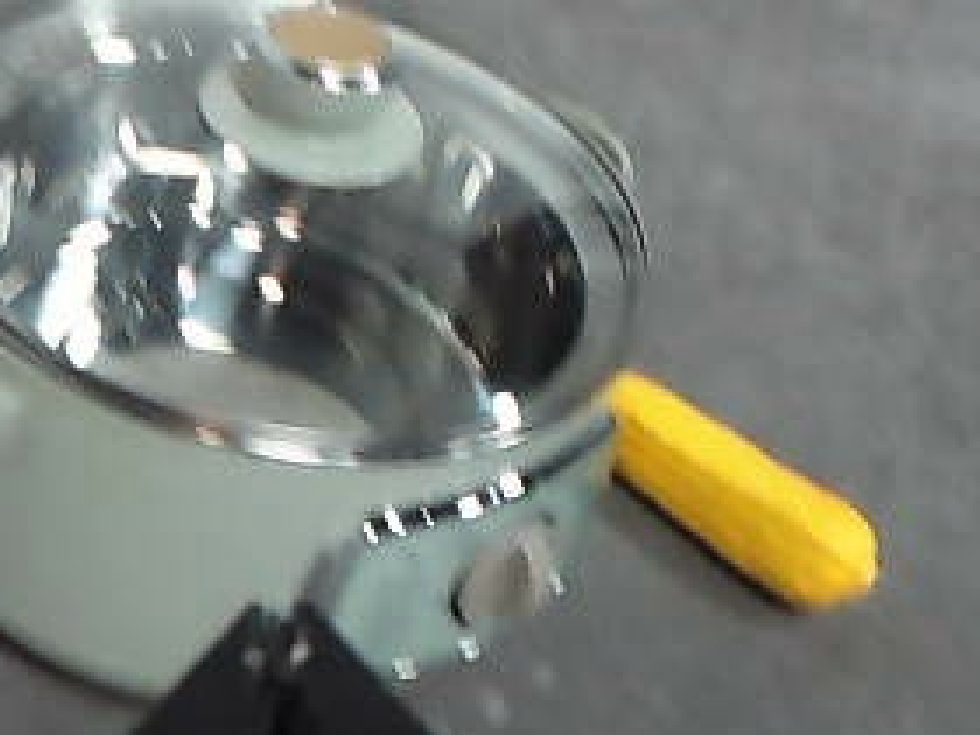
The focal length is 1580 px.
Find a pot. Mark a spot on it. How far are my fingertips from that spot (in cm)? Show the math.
Where the fingertips would meet: at (276, 659), depth: about 13.3 cm
Pot: at (257, 292), depth: about 62.1 cm
Forward = object depth - fingertip depth = 62.1 - 13.3 = 48.8 cm
Right of the fingertips: about -0.8 cm
Down from the fingertips: about -4.5 cm
Total distance = sqrt(forward^2 + right^2 + down^2) = sqrt(48.8^2 + (-0.8)^2 + (-4.5)^2) = 49.0 cm
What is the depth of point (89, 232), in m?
0.577
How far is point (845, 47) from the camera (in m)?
0.963
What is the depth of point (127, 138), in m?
0.561
